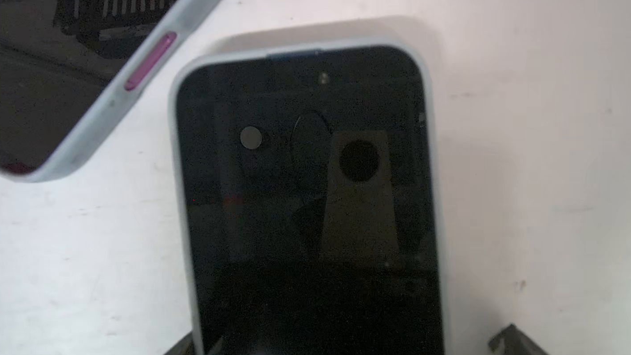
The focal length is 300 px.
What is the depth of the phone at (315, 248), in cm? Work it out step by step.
Physical size: about 7.1 cm
Edges: (187, 258), (436, 240)
Apparent size = sqrt((436 - 187)^2 + (258 - 240)^2) = 250 px
Distance from the camera = focal length * physical size / apparent size = 300 * 7.1 / 250 = 8.5 cm
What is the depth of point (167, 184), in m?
0.091
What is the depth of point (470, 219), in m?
0.093
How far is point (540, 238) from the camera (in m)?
0.094
